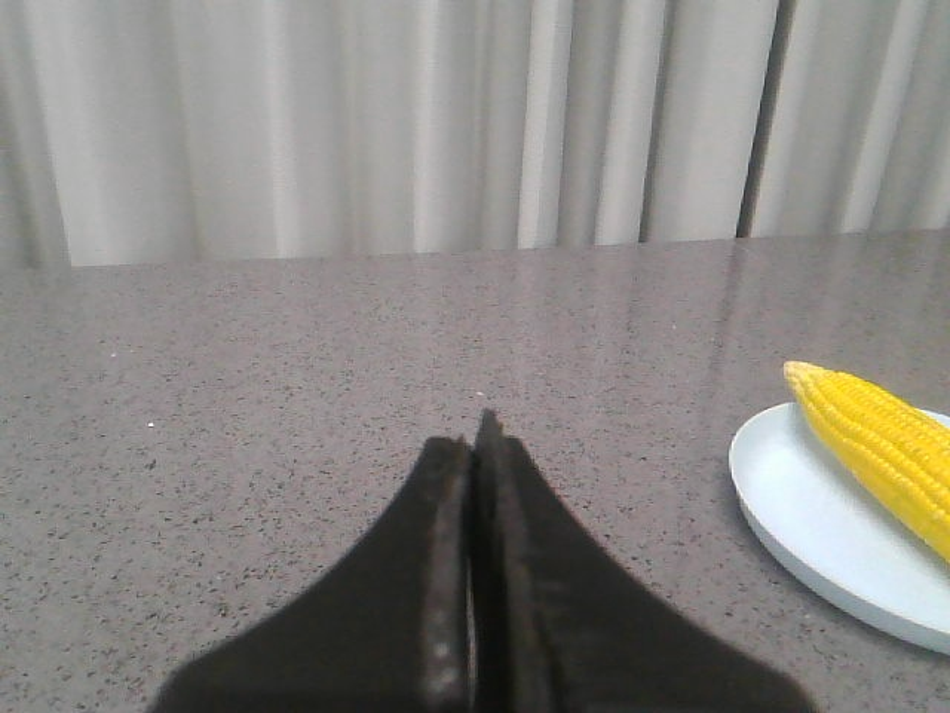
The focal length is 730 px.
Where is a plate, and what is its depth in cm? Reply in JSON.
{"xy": [800, 511], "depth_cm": 37.4}
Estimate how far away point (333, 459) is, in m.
0.408
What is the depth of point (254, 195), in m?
0.683
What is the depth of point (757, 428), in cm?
41.8
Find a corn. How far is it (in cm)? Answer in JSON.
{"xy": [883, 447], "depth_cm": 36.2}
